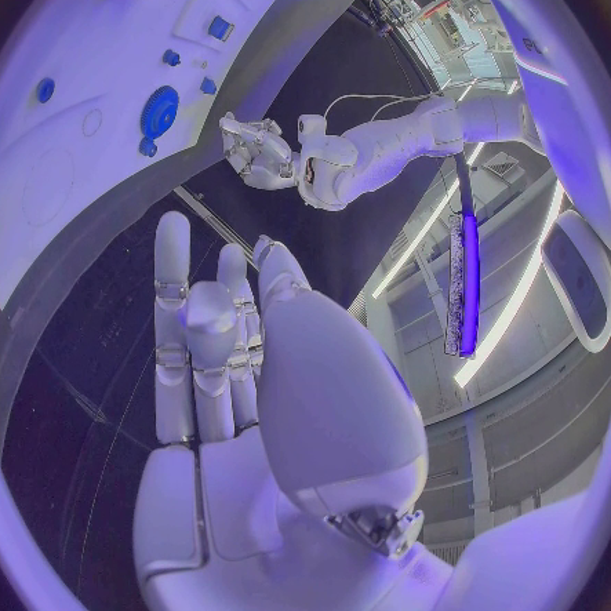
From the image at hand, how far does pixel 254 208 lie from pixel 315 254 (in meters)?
0.50

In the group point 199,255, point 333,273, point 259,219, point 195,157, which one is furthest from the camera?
point 333,273

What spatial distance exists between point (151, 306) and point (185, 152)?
615 mm

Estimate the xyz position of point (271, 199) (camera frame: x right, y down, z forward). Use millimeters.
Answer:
(-218, -550, 1117)

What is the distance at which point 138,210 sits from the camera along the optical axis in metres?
0.24

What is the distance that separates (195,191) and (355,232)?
1.13 meters

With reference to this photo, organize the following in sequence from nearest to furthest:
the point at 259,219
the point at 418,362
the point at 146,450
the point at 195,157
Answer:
the point at 195,157
the point at 146,450
the point at 259,219
the point at 418,362

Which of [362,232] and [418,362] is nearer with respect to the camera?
[362,232]

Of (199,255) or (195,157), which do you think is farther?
(199,255)

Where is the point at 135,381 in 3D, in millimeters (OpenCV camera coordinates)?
(-667, 239, 523)

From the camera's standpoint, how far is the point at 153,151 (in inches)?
6.46

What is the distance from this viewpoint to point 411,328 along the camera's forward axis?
2773 millimetres

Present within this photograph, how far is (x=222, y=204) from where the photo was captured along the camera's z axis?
1.07 meters

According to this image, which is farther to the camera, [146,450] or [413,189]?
[413,189]

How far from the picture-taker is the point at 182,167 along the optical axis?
0.32 m

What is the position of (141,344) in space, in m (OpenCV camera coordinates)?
(-0.671, 0.125, 0.575)

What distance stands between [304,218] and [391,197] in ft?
2.16

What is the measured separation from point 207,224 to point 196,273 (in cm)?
29.4

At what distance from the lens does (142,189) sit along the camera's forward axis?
223mm

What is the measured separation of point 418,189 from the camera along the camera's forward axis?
119.6cm

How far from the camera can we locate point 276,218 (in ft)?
3.89

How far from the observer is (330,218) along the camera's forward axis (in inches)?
48.53

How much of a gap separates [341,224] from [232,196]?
2.475ft
